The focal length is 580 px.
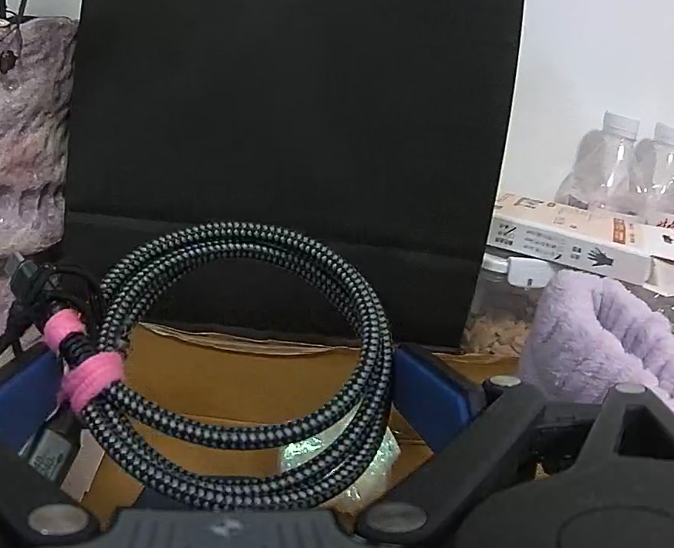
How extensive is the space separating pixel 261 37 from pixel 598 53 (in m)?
0.310

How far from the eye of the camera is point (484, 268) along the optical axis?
365 millimetres

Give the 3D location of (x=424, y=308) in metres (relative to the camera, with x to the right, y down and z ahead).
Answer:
(0.055, 0.022, 0.359)

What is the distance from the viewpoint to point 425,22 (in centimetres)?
29.6

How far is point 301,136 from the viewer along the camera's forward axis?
1.033 ft

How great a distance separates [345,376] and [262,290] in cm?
7.3

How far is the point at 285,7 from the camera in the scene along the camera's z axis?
0.947 feet

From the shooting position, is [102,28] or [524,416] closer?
[524,416]

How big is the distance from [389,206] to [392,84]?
7.0cm

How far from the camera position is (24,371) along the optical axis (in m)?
0.114

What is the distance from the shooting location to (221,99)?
0.991 ft

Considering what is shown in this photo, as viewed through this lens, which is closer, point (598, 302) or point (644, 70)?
point (598, 302)

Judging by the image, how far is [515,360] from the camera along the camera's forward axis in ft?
1.171

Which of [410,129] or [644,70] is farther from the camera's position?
[644,70]

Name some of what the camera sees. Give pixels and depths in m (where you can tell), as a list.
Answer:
- black paper bag [301,113]: 0.310 m
- coiled braided cable [240,368]

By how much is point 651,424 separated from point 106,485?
0.907 feet

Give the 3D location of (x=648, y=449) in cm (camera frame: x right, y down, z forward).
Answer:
(5.7, 3.2, 8.9)

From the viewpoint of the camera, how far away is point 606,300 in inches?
7.88
